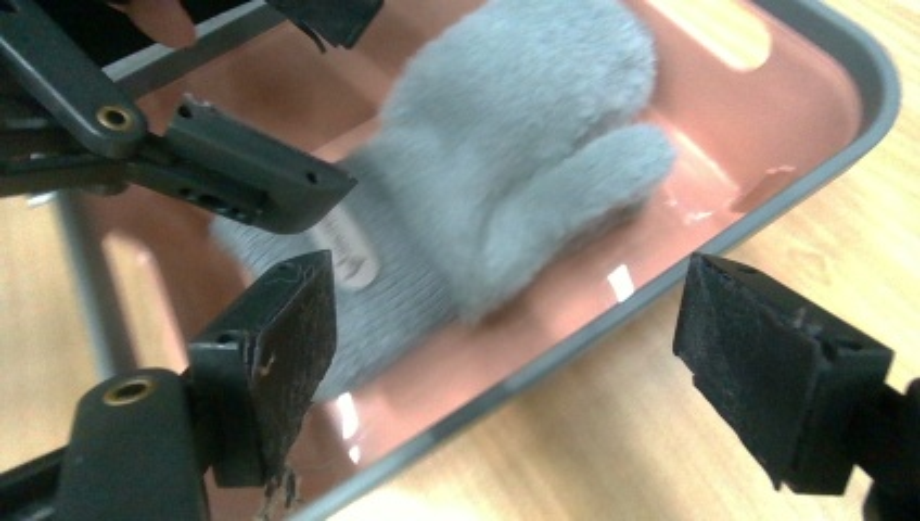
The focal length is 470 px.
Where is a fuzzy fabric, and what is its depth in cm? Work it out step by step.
Pixel: (508, 157)
Endpoints: (393, 89), (528, 280)
Size in pixels = sqrt((528 - 393)**2 + (280 - 89)**2) = 234 px
True size ~ 9.9 cm
Depth = focal length * true size / size in pixels = 470 * 9.9 / 234 = 19.9 cm
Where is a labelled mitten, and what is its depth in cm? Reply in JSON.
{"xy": [393, 302], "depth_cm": 16.7}
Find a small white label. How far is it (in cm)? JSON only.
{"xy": [339, 237], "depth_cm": 17.1}
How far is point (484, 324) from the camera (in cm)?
22.3
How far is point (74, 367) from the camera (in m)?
0.238
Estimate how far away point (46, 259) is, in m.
0.265
